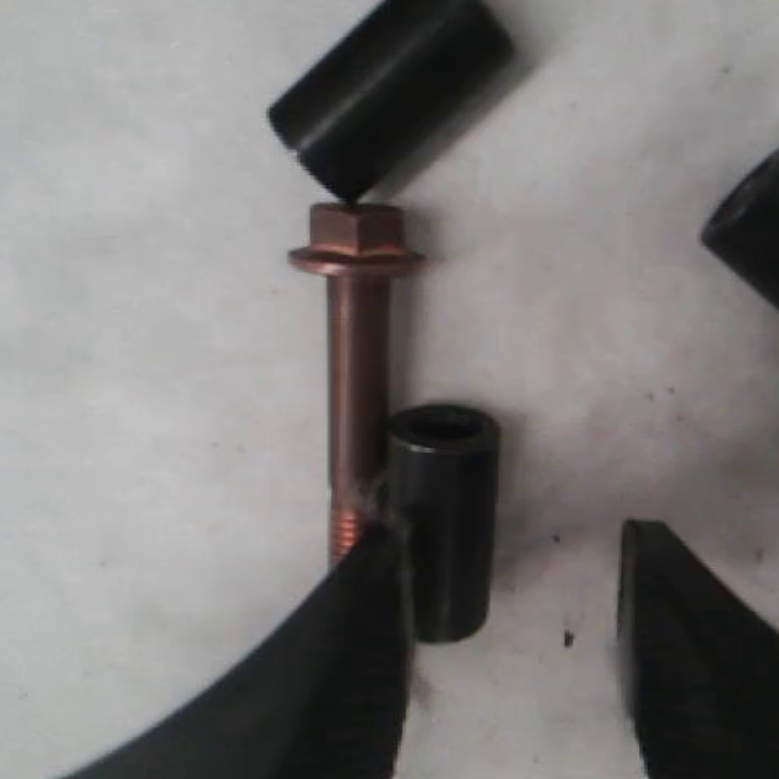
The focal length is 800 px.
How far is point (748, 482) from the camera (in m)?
0.14
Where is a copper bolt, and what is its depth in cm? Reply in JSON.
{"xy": [361, 375], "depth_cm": 12.5}
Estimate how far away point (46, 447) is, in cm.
14.5
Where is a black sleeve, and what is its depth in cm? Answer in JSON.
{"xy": [445, 520], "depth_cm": 12.1}
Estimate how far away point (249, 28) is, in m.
0.13
